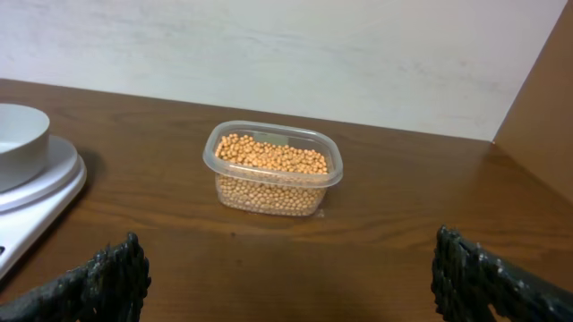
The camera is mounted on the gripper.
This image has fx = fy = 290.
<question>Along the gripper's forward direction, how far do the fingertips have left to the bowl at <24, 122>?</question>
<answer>222 millimeters</answer>
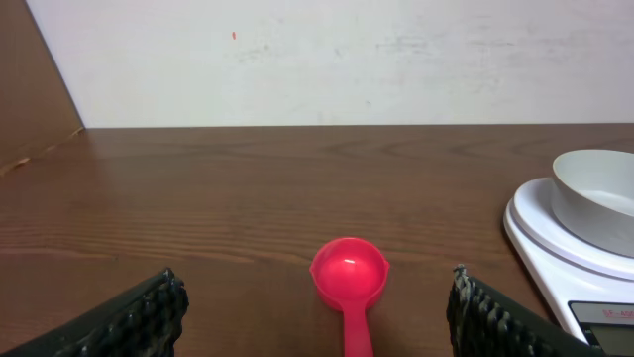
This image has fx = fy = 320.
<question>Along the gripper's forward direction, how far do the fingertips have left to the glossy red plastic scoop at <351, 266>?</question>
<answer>156 millimeters</answer>
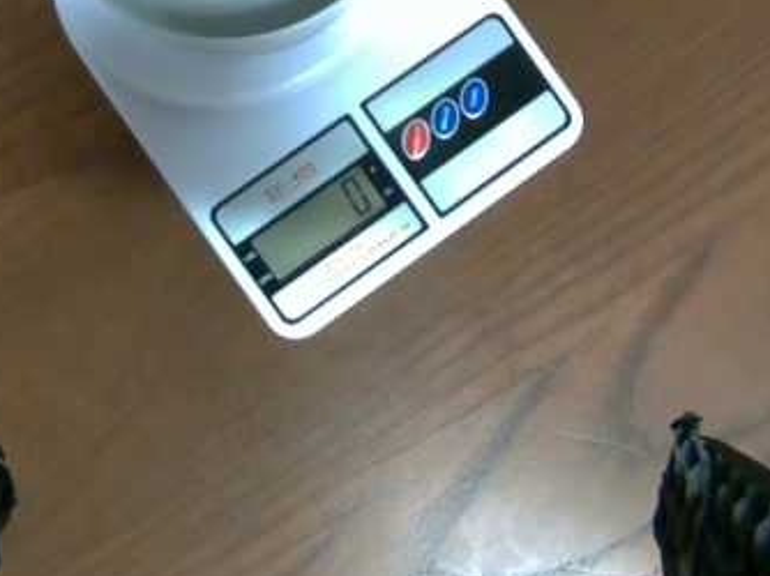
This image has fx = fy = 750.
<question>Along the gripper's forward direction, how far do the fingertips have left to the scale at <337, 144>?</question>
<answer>206 millimeters</answer>
